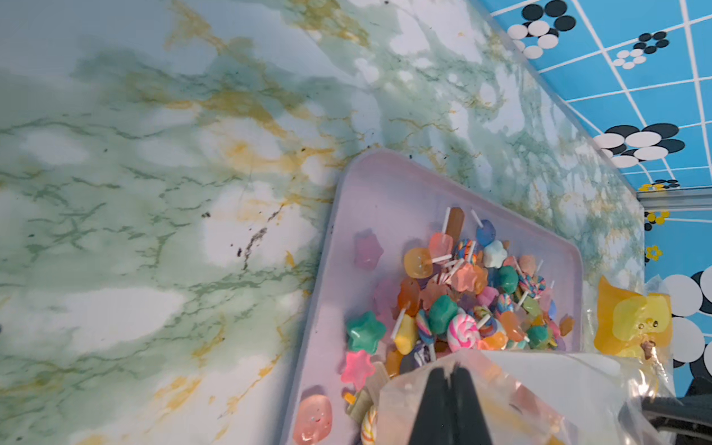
Operator: For this photo, is the spot at pixel (496, 319) or the spot at pixel (202, 277) closer to the camera?
Robot: It's the spot at pixel (202, 277).
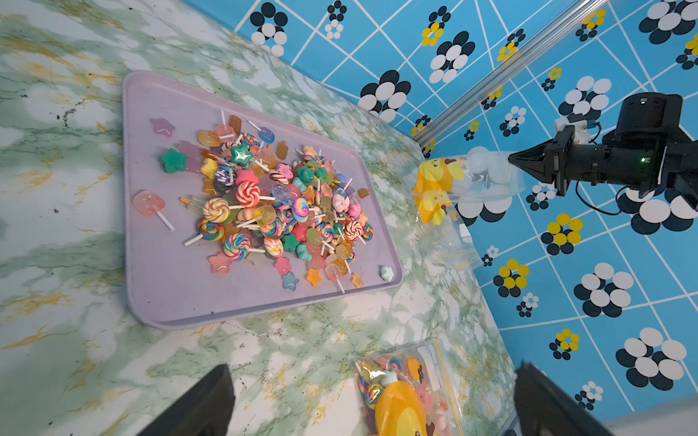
Operator: For this photo, is the spot at pixel (516, 300) or the spot at pixel (402, 115) closer to the camera?
Robot: It's the spot at pixel (516, 300).
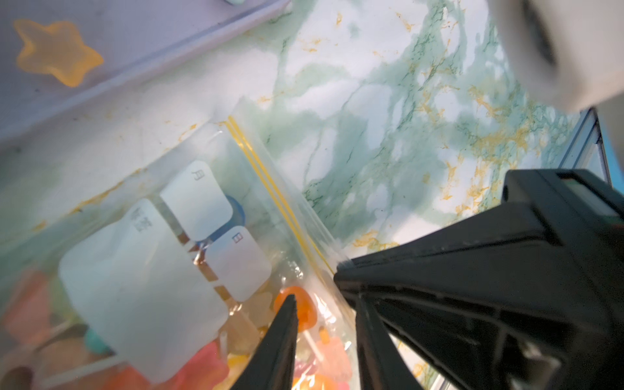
Operator: For this photo, is the spot at pixel (305, 106) or the spot at pixel (438, 334) closer to the camera?
Robot: It's the spot at pixel (438, 334).
